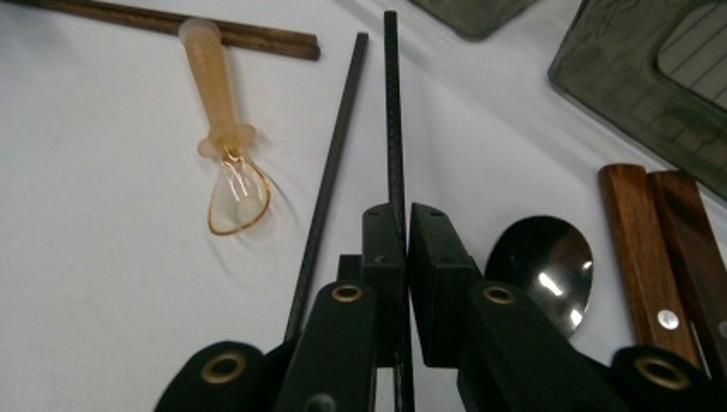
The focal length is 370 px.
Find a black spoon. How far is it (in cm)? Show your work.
Location: (542, 265)
Edges: (504, 234), (589, 295)
Size in pixels = √((589 - 504)² + (295 - 234)²) = 105 px
Actual size ≈ 3.4 cm
Distance = focal length · actual size / size in pixels = 370 · 3.4 / 105 = 12.0 cm
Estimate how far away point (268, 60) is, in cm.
19.9
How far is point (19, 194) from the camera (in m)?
0.173
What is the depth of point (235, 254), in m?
0.151
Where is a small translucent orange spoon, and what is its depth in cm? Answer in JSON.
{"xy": [215, 93], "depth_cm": 17.4}
